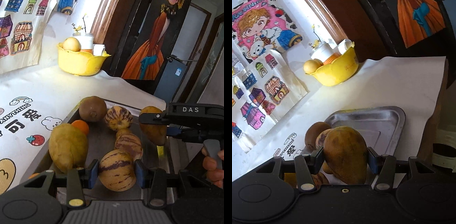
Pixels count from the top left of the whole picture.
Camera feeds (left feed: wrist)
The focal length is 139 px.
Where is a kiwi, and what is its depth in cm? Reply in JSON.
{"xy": [92, 109], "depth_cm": 25.1}
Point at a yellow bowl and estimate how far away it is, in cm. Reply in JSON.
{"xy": [81, 61], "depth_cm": 40.7}
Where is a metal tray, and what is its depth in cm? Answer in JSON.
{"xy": [102, 137], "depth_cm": 24.8}
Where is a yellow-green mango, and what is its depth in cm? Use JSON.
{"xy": [67, 147], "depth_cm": 14.9}
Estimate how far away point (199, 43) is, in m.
1.66
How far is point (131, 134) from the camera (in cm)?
20.7
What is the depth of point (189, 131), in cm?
23.0
